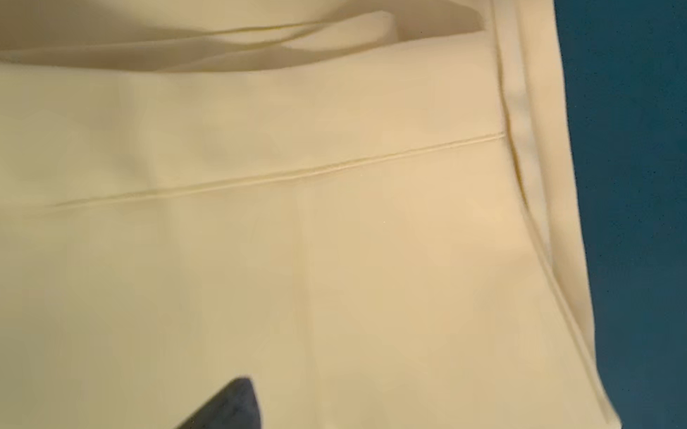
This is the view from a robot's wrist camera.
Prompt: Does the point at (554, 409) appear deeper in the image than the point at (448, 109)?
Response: yep

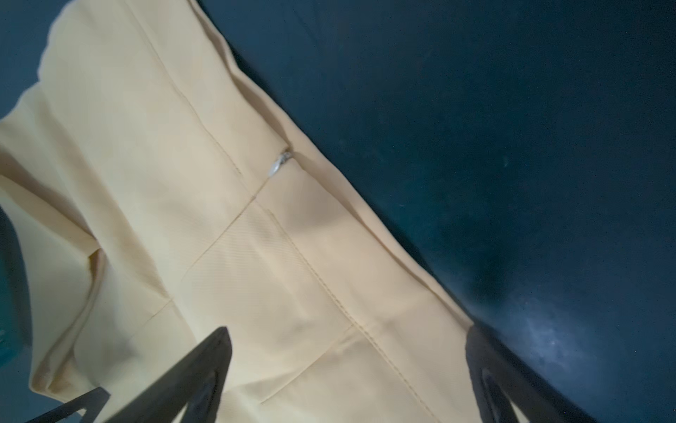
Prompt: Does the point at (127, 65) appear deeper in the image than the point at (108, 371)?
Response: nope

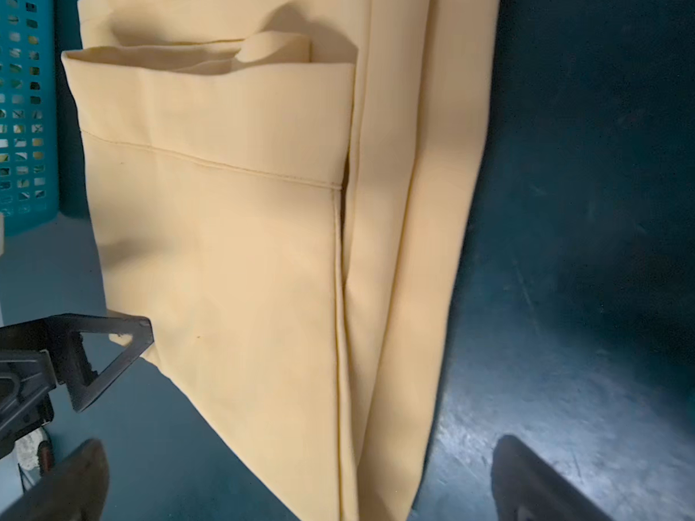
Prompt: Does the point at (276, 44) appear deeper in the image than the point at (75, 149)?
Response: nope

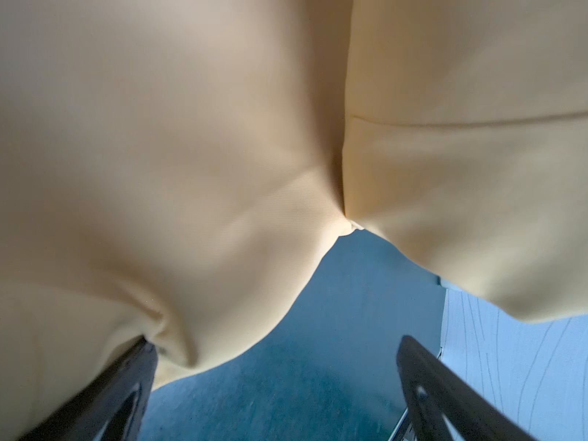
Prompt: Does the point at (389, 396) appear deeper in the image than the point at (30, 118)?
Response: yep

